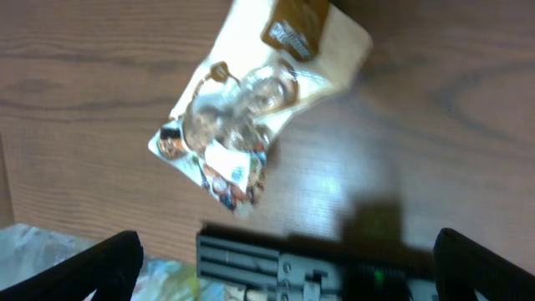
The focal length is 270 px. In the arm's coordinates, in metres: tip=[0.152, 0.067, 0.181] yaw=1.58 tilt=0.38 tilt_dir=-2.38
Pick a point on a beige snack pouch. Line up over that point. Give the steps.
Beige snack pouch: at (290, 49)
Going straight down, the gripper lands at: (319, 150)
Gap right in the picture ≈ -0.026 m
Gap up in the picture ≈ 0.095 m
Picture right, in the arm's axes = (cos(yaw), sin(yaw)) = (cos(1.58), sin(1.58)) = (-0.009, 1.000)
Picture up, in the arm's axes = (-sin(yaw), cos(yaw)) = (-1.000, -0.009)
Move = gap right · picture right + gap up · picture up = -0.026 · (-0.009, 1.000) + 0.095 · (-1.000, -0.009) = (-0.095, -0.027) m
Target = tip + move = (0.152, 0.067) + (-0.095, -0.027) = (0.057, 0.040) m
Length of the move = √((-0.095)² + (-0.027)²) = 0.099 m
Lined up before the move (within 0.02 m)? 0.099 ≥ 0.02, so no
